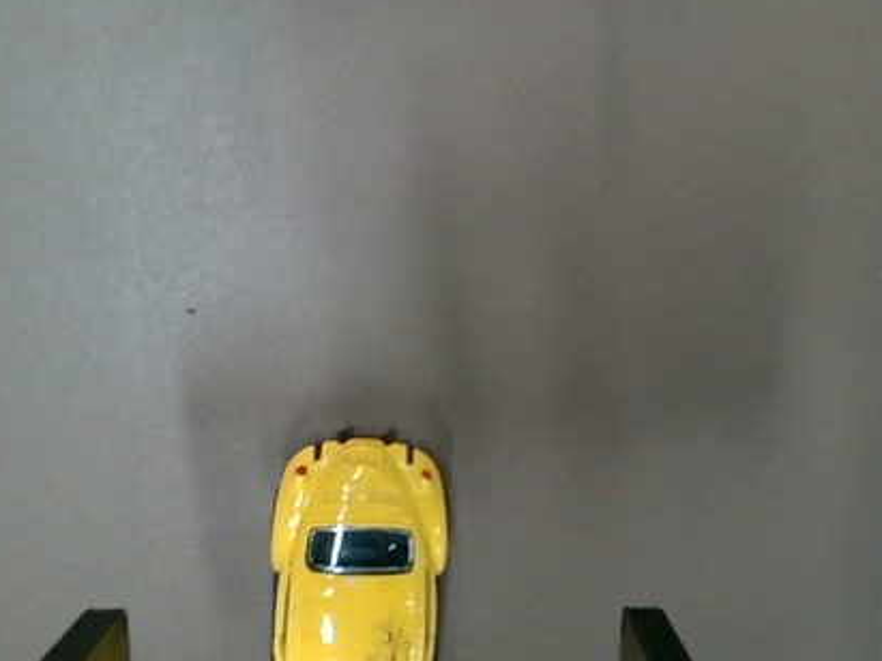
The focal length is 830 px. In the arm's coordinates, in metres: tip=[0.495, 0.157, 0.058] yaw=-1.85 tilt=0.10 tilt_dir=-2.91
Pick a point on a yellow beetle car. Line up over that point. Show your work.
Yellow beetle car: pixel (359, 535)
Going straight down, the gripper lands at: (378, 554)
Gap right in the picture ≈ -0.004 m
Gap up in the picture ≈ 0.004 m
Picture right, in the arm's axes = (cos(yaw), sin(yaw)) = (cos(-1.85), sin(-1.85)) = (-0.276, -0.961)
Picture up, in the arm's axes = (-sin(yaw), cos(yaw)) = (0.961, -0.276)
Move = gap right × picture right + gap up × picture up = -0.004 × (-0.276, -0.961) + 0.004 × (0.961, -0.276) = (0.005, 0.003) m
Goal = tip + move = (0.495, 0.157) + (0.005, 0.003) = (0.500, 0.160) m
Length of the move = √(0.005² + 0.003²) = 0.006 m
Lined up before moving (within 0.02 m)? 0.006 < 0.02, so yes
